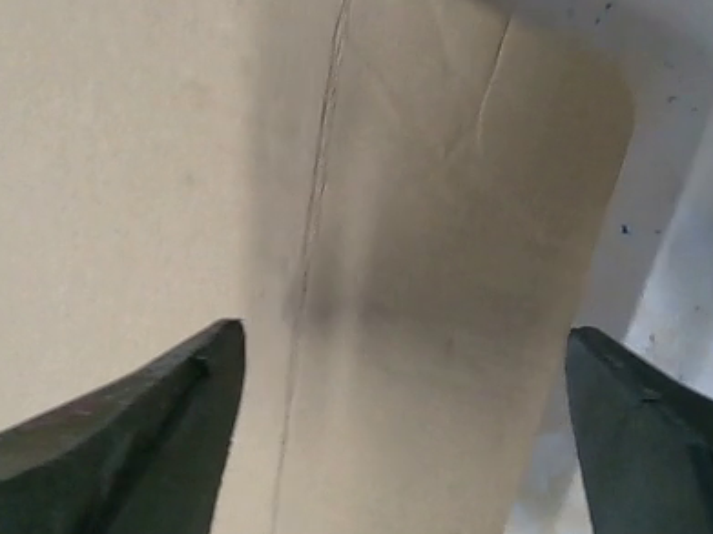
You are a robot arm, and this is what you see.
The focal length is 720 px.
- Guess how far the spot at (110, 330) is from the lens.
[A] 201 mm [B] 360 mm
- [A]
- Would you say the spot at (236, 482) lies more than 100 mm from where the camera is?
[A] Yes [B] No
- [A]
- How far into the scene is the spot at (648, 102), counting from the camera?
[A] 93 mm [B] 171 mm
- [B]
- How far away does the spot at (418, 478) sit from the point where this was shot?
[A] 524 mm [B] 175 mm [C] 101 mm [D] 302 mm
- [B]
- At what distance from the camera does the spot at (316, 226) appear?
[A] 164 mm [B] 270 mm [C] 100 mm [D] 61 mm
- [A]
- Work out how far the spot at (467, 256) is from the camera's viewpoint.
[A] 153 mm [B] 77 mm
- [A]
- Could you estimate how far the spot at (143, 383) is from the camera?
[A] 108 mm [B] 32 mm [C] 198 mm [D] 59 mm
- [A]
